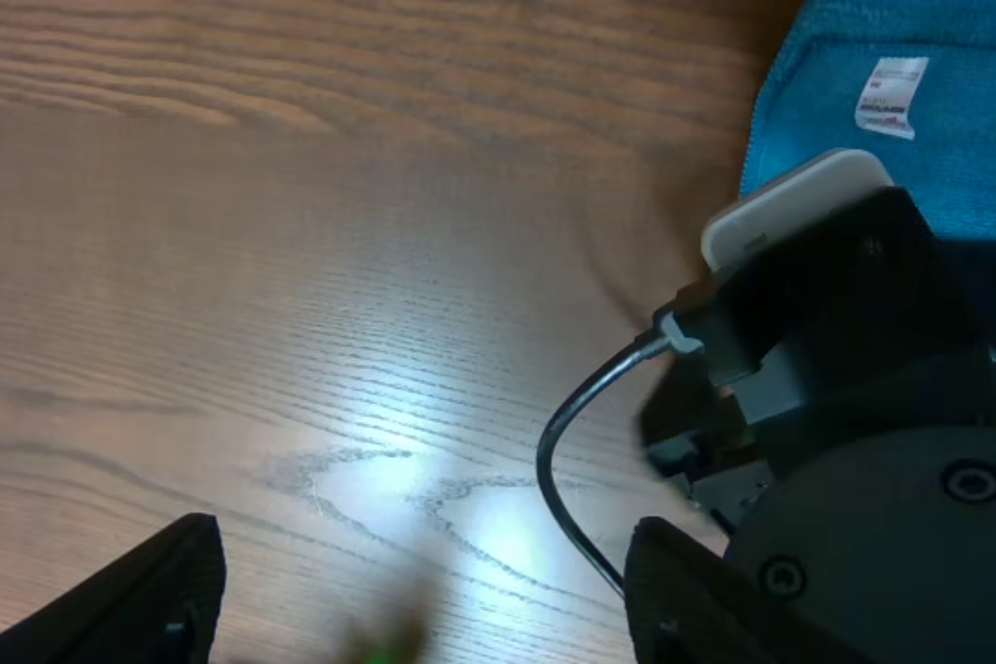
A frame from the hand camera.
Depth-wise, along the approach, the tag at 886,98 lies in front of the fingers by 20.4 centimeters.
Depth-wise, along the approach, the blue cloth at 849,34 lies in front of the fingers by 21.7 centimeters.
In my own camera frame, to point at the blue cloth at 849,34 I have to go up.
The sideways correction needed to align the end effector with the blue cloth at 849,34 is 18.7 centimeters to the right.
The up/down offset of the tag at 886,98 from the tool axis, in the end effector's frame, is 5.1 centimeters up.
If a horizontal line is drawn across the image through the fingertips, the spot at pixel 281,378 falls above it.
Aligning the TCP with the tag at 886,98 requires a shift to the right.
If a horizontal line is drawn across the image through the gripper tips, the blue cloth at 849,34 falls above it.
